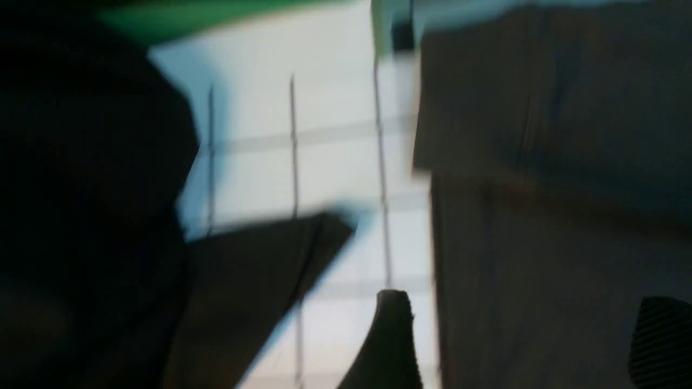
1. Could you estimate how far the spot at pixel 526,316 is from the camera?
[1] 22.9 centimeters
[2] 35.6 centimeters
[3] 9.4 centimeters
[4] 14.7 centimeters
1
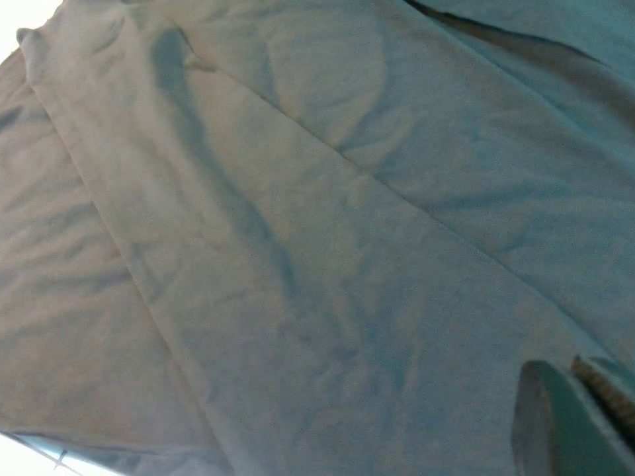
2. Could you estimate how far the spot at pixel 394,293 is from the camera?
[1] 59.1 centimeters
[2] 34.5 centimeters
[3] 101.2 centimeters
2
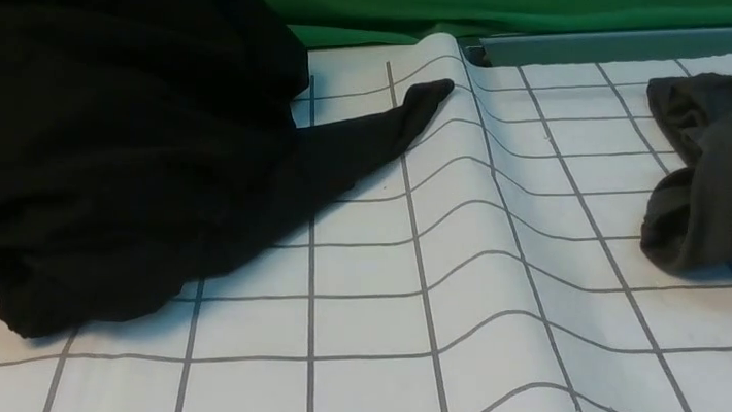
3. Could you estimate how far the spot at pixel 96,406 is from the camera?
[1] 61.8 centimeters
[2] 116.3 centimeters
[3] 17.4 centimeters
[4] 32.8 centimeters
4
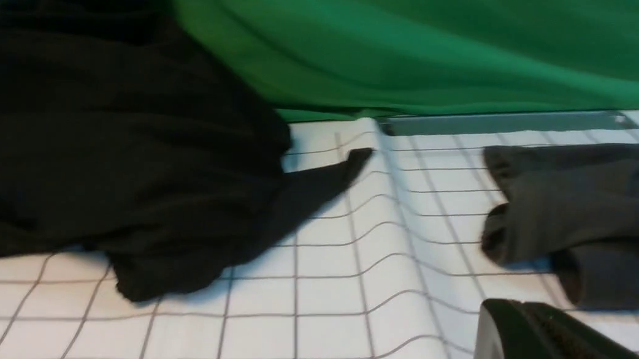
4. Could you estimate how far the spot at pixel 117,66 is from the camera?
[1] 20.5 centimeters
[2] 44.4 centimeters
2
